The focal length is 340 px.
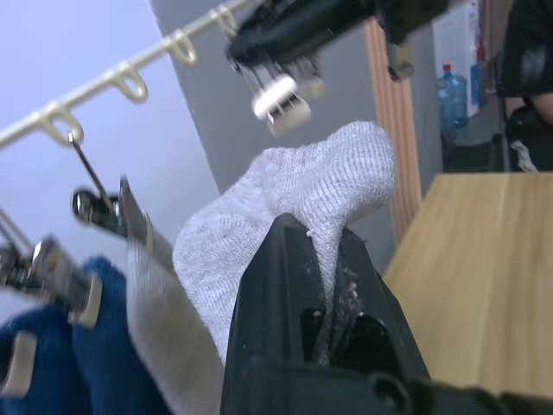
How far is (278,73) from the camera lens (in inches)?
6.09

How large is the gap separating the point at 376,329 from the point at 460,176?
1.907 feet

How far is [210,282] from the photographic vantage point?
0.10 metres

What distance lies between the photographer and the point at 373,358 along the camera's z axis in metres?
0.06

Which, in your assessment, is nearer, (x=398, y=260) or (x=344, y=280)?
(x=344, y=280)

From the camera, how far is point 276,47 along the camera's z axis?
0.15 meters

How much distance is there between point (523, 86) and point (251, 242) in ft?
3.36

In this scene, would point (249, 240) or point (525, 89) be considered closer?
point (249, 240)

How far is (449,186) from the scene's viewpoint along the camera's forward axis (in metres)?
0.54

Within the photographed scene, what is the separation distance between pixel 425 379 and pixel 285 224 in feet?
0.14

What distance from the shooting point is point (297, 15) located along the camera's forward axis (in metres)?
0.15

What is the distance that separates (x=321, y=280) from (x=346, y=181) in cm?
2.7

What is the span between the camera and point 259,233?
104 millimetres

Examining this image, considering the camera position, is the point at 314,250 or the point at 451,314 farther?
the point at 451,314

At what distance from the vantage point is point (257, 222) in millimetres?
108

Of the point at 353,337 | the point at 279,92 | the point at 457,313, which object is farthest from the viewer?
the point at 457,313

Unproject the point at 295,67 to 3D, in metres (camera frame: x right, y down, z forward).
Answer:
(0.011, -0.071, 0.170)

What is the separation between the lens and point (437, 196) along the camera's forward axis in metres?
0.53

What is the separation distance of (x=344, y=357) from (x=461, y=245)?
1.325 ft

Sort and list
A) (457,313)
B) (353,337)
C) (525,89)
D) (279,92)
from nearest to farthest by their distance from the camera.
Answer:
(353,337), (279,92), (457,313), (525,89)

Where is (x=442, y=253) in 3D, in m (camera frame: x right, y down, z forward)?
(0.205, 0.055, 0.407)

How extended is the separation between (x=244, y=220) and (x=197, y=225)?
19 mm

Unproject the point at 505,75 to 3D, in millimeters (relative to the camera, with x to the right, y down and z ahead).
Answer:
(599, -344, 855)
